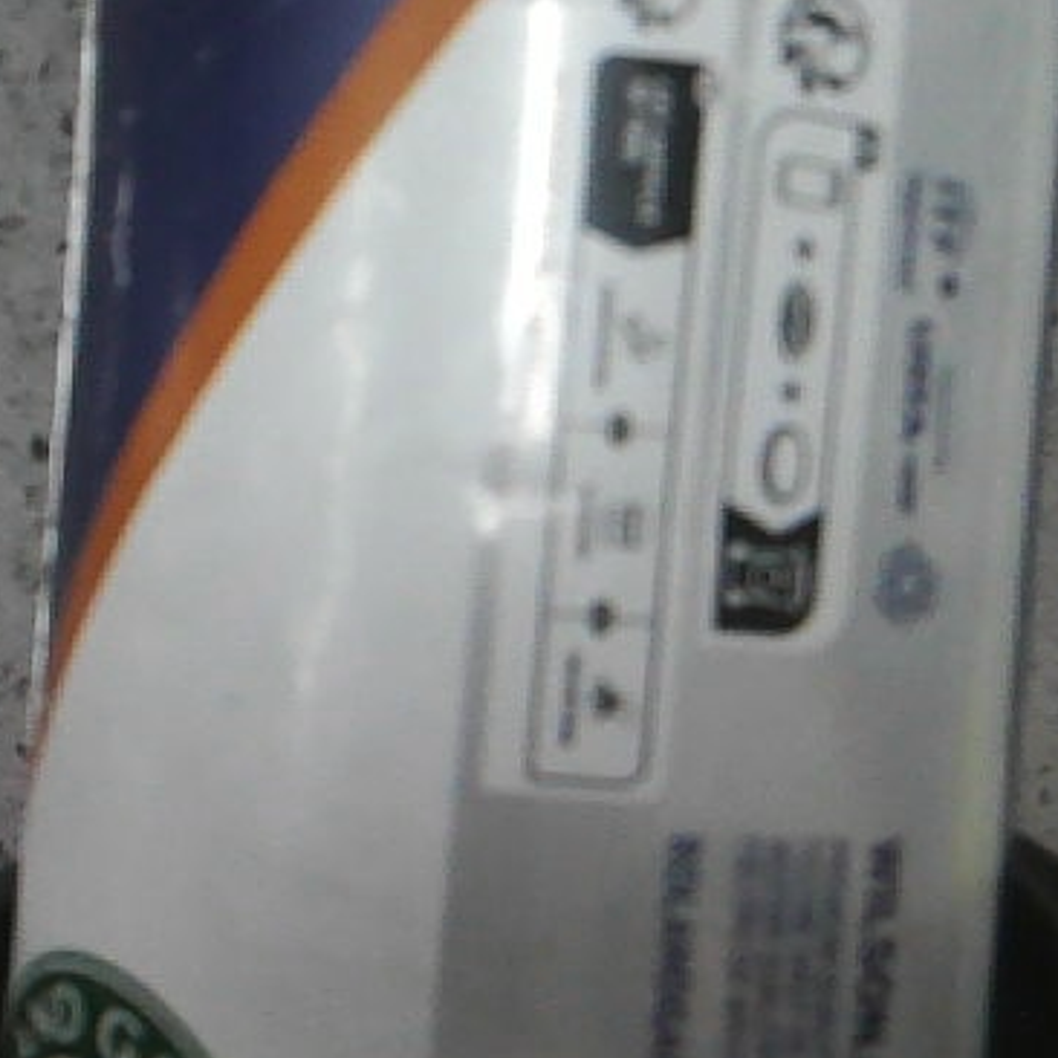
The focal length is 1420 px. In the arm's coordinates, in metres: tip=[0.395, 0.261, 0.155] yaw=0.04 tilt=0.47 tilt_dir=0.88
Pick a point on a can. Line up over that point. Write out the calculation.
Can: at (510, 842)
Spot straight below the gripper: (515, 952)
Offset right in the picture ≈ -0.013 m
Offset up in the picture ≈ 0.019 m
Picture right, in the arm's axes = (cos(yaw), sin(yaw)) = (cos(0.04), sin(0.04)) = (0.999, 0.040)
Picture up, in the arm's axes = (-sin(yaw), cos(yaw)) = (-0.040, 0.999)
Move = offset right * picture right + offset up * picture up = -0.013 * (0.999, 0.040) + 0.019 * (-0.040, 0.999) = (-0.014, 0.018) m
Target = tip + move = (0.395, 0.261) + (-0.014, 0.018) = (0.381, 0.279) m
Length of the move = sqrt((-0.014)^2 + 0.018^2) = 0.023 m
Lined up to begin with (within 0.02 m)? 0.023 >= 0.02, so no
